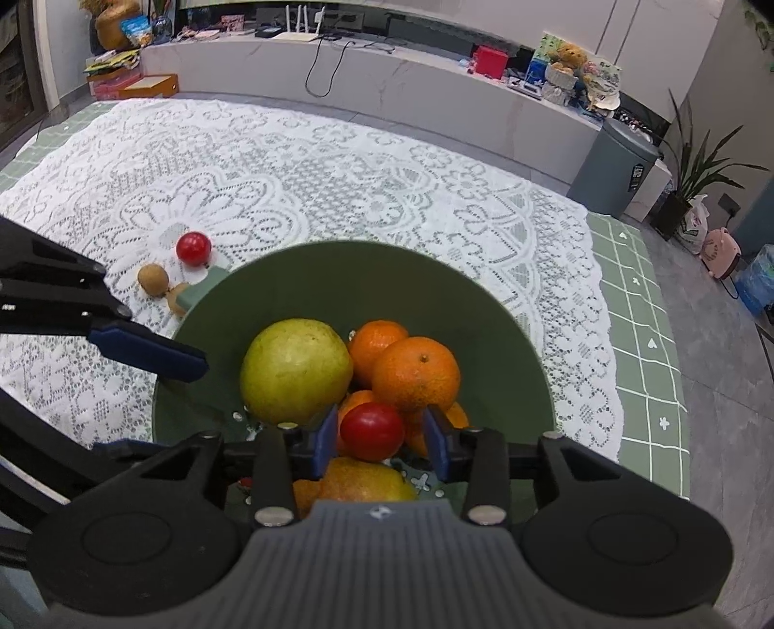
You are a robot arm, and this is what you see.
Q: Is one of the oranges too wide for the fingers, given they open to 0.091 m? Yes or no?
A: no
Q: one word, left or right: which side of the big green-yellow fruit at pixel (296, 370) is the oranges on in the picture?
A: right
